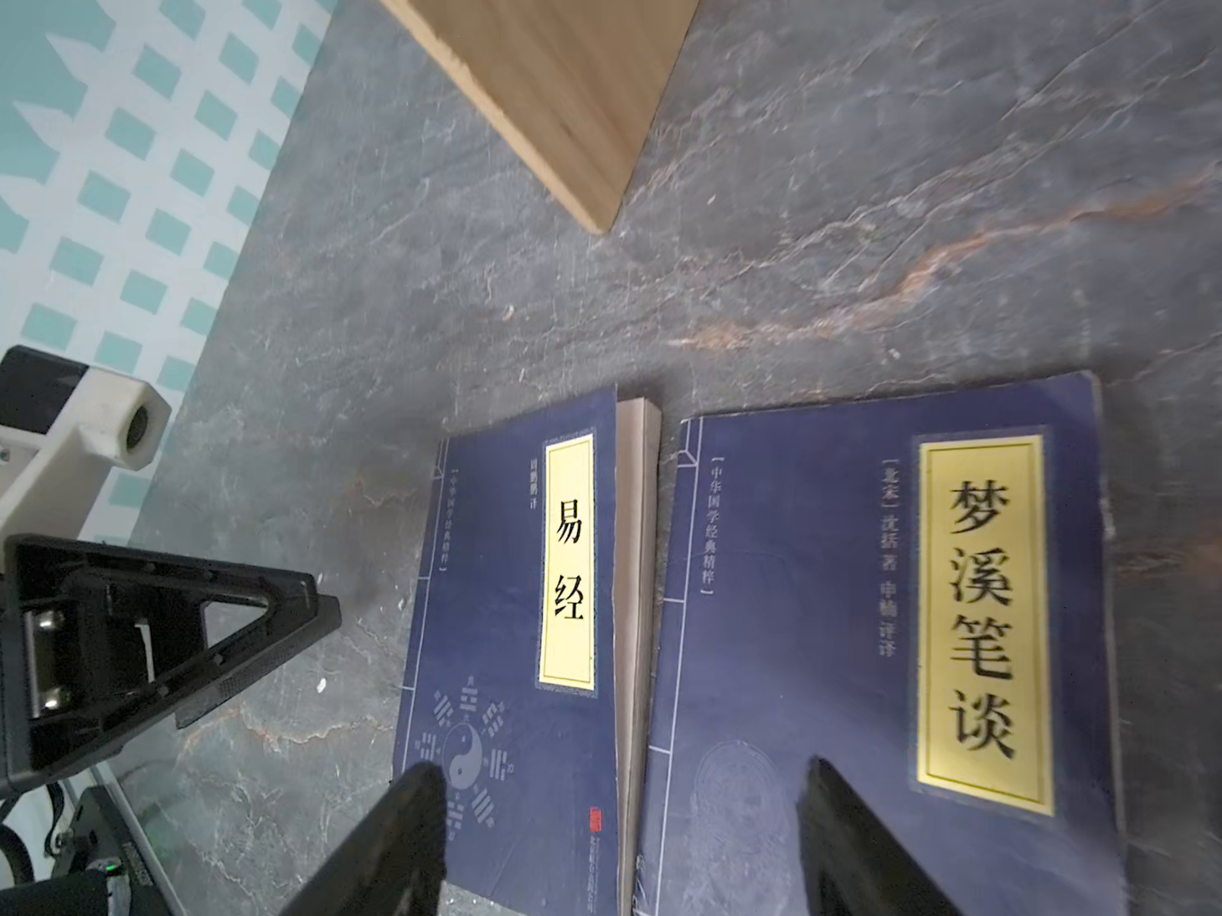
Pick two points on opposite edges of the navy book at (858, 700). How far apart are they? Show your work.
True span ≈ 13.3 cm
Opposite edges: (652, 712), (1112, 686)
Span in the image = √((1112 - 652)² + (712 - 686)²) = 461 px
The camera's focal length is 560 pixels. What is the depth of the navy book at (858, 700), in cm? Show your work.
Distance from the camera = focal length × true span / span in the image = 560 × 13.3 / 461 = 16.2 cm
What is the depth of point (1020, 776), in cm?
14.5
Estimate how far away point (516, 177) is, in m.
0.335
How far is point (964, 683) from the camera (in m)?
0.157
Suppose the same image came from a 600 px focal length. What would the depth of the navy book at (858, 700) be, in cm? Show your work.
Distance from the camera = focal length × true span / span in the image = 600 × 13.3 / 461 = 17.3 cm
